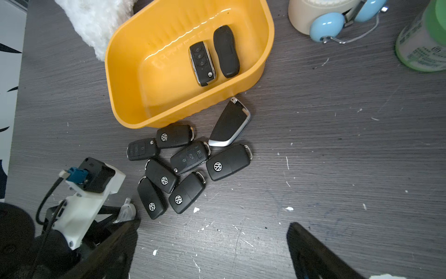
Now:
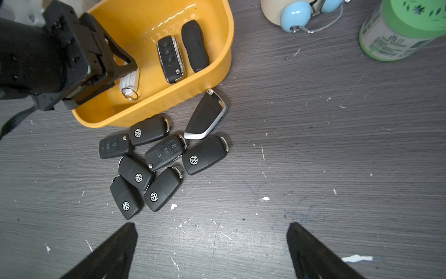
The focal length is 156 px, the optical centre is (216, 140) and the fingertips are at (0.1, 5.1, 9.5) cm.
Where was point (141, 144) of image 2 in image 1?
[166, 148]
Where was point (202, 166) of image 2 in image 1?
[226, 173]
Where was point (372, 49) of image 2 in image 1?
[410, 59]
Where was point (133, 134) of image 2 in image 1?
[159, 138]
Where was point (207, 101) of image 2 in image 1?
[231, 109]
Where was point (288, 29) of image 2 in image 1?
[318, 40]
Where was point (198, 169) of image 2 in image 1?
[222, 176]
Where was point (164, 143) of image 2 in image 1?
[189, 149]
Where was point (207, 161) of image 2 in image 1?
[231, 168]
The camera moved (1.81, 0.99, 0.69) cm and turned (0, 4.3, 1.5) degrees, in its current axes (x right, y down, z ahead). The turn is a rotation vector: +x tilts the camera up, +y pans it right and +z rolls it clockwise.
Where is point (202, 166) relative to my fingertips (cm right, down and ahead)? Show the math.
Same point in image 1: (226, 173)
Lens distortion: small
Without the rotation = (226, 173) rotated by (0, -4.3, -1.5) degrees = (215, 173)
Disparity in x = 215 - 202 = 13 px
Pixels from centre = 215 - 216 = -1 px
Depth = (focal length * move right - pixels from centre * move ahead) / disparity = (156 * 1.81 - (-1) * 0.69) / 13 = (282.36 - (-0.69)) / 13 = 283.05 / 13 = 21.8 cm
Right of the camera = (x - centre x) * depth / focal length = (202 - 216) * 21.8 / 156 = -2.0 cm
Down from the camera = (y - centre y) * depth / focal length = (166 - 140) * 21.8 / 156 = 3.6 cm
Offset = (right, down, depth) - fingertips = (-2.0, 3.6, 21.8) - (0.1, 5.1, 9.5) = (-2.1, -1.5, 12.3) cm
Would closing now pinch that exact spot? no
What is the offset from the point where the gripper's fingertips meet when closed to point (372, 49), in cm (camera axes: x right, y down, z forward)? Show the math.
Same point in image 1: (410, 59)
Lens distortion: small
Without the rotation = (410, 59) rotated by (0, -4.3, -1.5) degrees = (381, 61)
Disparity in y = 61 - 49 = 12 px
Pixels from centre = 61 - 140 = -79 px
Depth = (focal length * move down - pixels from centre * move ahead) / disparity = (156 * 0.99 - (-79) * 0.69) / 12 = (154.44 - (-54.51)) / 12 = 208.95 / 12 = 17.4 cm
Right of the camera ≈ 17.4 cm
Down from the camera ≈ -9.5 cm
Offset = (right, down, depth) - fingertips = (17.4, -9.5, 17.4) - (0.1, 5.1, 9.5) = (17.3, -14.6, 7.9) cm
Would closing now pinch that exact spot? no
